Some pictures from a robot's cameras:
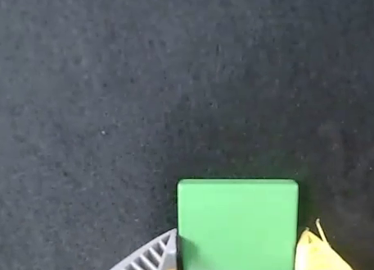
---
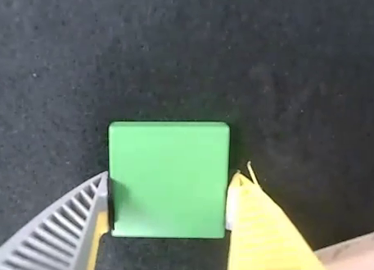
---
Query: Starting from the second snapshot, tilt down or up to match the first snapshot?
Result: up
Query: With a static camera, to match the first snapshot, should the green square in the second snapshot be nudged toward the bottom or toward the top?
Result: toward the bottom
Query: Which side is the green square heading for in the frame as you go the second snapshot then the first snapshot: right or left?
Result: right
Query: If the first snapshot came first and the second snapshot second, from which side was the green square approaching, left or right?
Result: right
